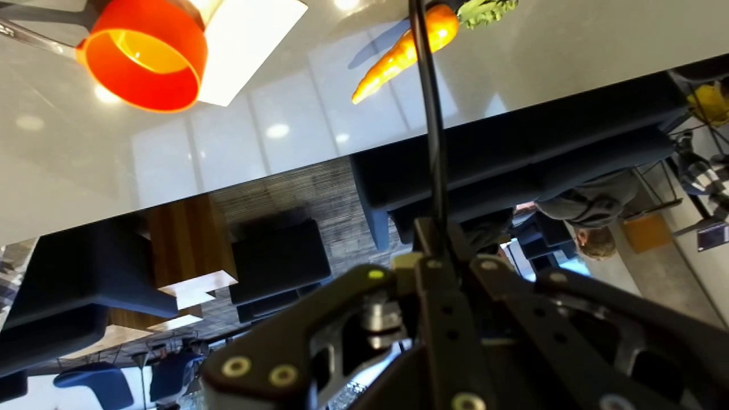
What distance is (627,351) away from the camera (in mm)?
104

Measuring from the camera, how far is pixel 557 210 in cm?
227.9

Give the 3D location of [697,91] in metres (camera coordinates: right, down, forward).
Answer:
(2.800, -0.951, 3.517)

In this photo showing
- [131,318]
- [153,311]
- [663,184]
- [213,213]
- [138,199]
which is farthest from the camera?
[663,184]

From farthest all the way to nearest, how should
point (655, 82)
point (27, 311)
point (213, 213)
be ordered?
point (213, 213), point (655, 82), point (27, 311)

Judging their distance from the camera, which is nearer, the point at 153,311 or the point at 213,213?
the point at 153,311

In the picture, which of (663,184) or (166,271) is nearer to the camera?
(166,271)

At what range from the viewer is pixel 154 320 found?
3.562 metres

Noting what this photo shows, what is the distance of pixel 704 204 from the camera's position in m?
3.537

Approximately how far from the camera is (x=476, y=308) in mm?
125

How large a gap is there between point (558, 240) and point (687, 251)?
1177 mm

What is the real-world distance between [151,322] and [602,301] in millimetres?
4019

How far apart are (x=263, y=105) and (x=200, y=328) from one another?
5.542 m

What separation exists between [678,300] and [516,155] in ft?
11.164

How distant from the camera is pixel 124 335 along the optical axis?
3.586 metres

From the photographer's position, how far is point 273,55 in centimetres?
44.2

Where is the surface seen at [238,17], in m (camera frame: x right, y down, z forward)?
(-0.114, -0.169, 0.376)

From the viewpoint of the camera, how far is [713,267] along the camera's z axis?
3.980 meters

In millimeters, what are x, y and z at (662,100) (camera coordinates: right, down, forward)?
(1433, -503, 2012)

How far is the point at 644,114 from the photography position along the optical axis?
79.07 inches

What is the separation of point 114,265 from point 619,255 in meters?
4.514
